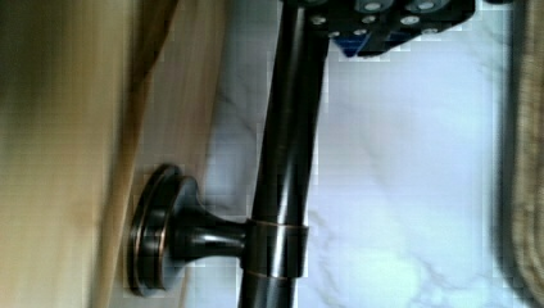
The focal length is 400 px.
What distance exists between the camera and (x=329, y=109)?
0.245 meters

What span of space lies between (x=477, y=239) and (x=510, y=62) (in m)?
0.109

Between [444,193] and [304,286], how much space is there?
0.100 meters

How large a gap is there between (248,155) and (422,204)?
108mm

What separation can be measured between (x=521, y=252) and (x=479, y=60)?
0.376ft

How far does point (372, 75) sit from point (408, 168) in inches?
2.43

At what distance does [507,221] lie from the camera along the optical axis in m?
0.225

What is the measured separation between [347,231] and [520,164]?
10.3 cm

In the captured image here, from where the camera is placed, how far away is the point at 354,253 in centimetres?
23.5

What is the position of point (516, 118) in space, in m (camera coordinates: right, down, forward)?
(0.137, -0.018, 0.229)

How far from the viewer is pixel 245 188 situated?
0.238m

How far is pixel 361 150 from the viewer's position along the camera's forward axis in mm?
242

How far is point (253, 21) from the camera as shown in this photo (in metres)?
0.251

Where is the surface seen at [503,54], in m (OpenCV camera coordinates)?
(0.139, -0.059, 0.244)

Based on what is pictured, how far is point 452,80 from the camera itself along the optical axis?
245 millimetres

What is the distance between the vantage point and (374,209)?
237mm

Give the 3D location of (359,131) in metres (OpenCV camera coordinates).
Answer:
(0.050, -0.011, 0.243)

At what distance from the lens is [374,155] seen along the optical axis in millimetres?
241
